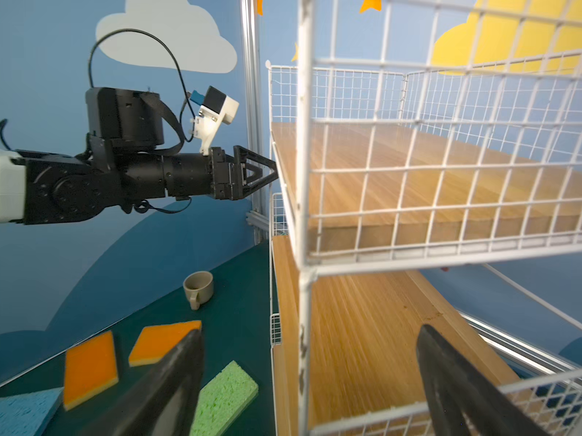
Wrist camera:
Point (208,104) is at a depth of 35 cm.
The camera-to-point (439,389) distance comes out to 8 cm.
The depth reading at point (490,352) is 22 cm.
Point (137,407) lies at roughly 7 cm from the camera.
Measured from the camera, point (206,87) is 64 cm away.
